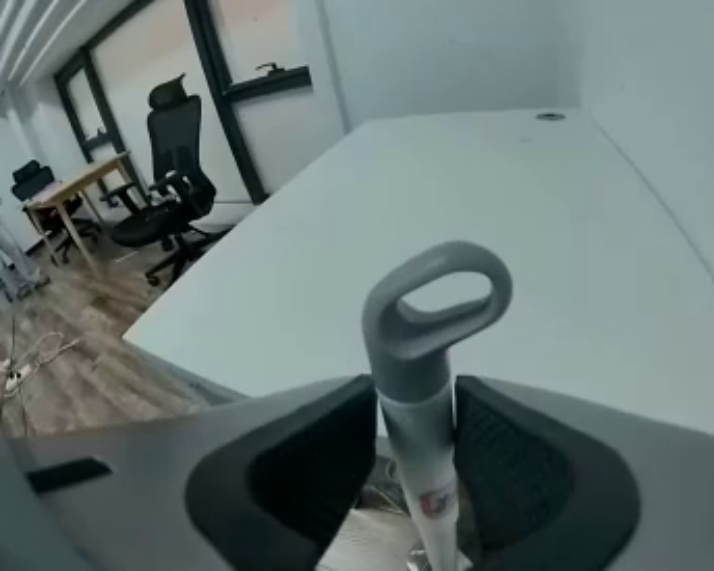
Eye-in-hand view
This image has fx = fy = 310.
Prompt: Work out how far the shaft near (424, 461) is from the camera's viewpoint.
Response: It's 10.4 centimeters away.

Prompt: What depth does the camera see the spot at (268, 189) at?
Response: That's 229.5 centimeters.

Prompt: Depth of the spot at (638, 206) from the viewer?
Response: Approximately 27.4 centimeters.

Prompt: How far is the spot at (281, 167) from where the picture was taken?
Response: About 208.4 centimeters from the camera.

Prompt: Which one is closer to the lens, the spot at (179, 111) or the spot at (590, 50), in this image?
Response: The spot at (590, 50) sits closer.

